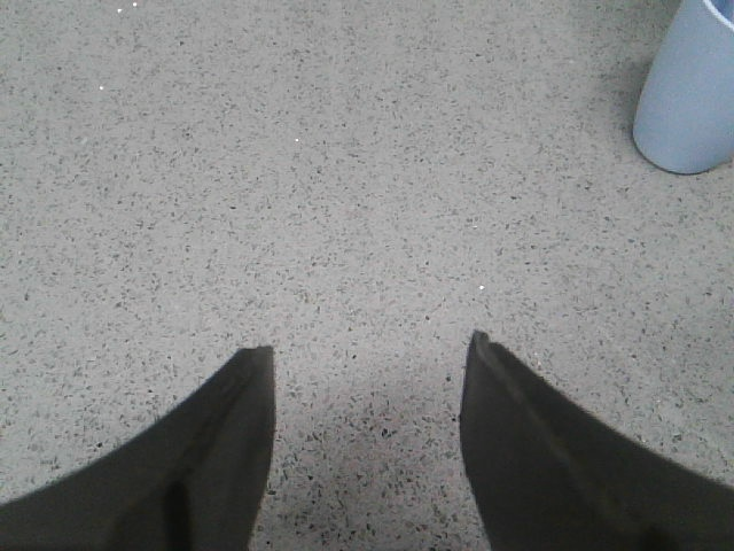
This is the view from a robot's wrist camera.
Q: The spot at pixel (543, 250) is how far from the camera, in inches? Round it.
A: ~12 in
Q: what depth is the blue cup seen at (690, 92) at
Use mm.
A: ~286 mm
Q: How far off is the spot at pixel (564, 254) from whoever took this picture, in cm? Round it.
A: ~31 cm
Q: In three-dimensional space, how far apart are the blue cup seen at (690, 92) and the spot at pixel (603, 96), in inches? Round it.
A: ~4 in
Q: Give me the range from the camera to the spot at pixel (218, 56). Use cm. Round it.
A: ~39 cm
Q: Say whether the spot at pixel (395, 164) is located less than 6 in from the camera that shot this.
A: no
